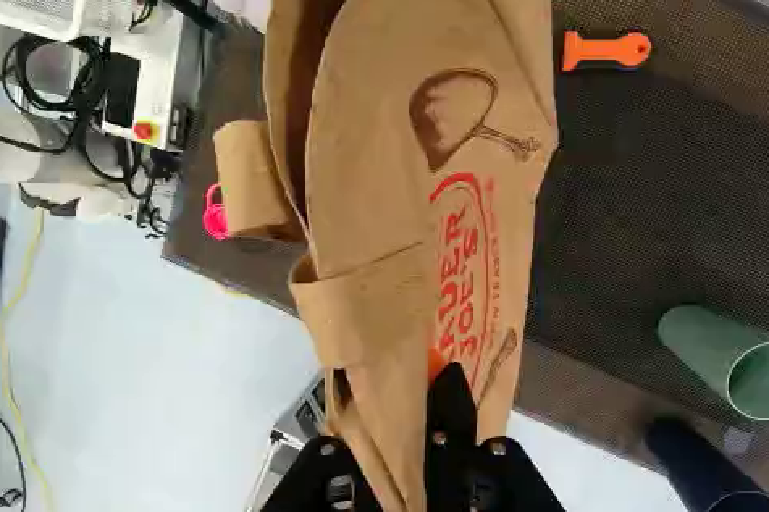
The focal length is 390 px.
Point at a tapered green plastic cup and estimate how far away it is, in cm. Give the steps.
Pixel: (763, 373)
Edge pixels: (717, 392), (750, 326)
Size in the image = √((750 - 717)² + (392 - 326)²) = 74 px
True size ≈ 8.3 cm
Depth = focal length × true size / size in the image = 390 × 8.3 / 74 = 43.7 cm
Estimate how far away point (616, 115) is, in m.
0.508
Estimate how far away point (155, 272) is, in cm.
134.0
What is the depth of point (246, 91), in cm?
55.2
